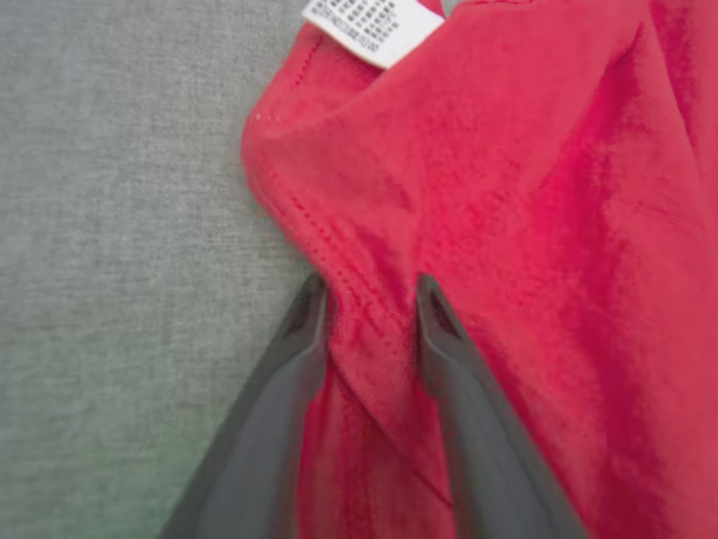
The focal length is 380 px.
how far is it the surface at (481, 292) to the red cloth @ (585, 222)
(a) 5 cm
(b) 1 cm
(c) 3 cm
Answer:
(a)
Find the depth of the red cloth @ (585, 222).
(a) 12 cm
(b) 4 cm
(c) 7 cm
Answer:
(a)
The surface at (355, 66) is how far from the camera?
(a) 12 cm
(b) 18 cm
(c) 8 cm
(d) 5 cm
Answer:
(a)
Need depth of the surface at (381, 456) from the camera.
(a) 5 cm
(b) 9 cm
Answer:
(b)
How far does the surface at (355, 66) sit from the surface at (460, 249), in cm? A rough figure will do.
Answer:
6 cm.
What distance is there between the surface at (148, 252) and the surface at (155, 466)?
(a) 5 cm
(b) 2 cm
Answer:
(a)
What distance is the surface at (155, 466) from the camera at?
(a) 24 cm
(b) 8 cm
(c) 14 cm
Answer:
(b)
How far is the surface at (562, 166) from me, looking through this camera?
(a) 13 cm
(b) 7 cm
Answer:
(a)
